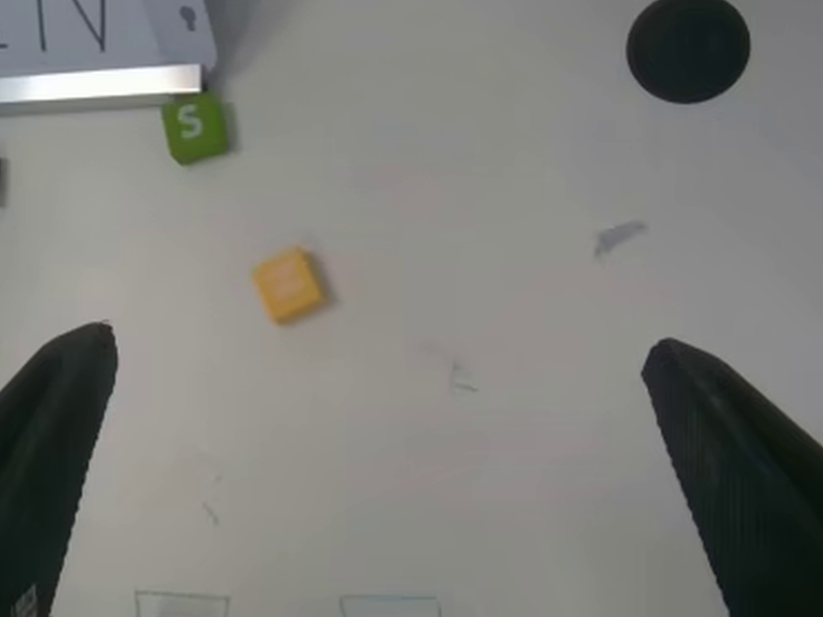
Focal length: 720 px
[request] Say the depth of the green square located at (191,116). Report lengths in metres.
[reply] 0.381 metres.
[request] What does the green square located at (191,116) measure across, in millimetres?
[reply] 31 millimetres.
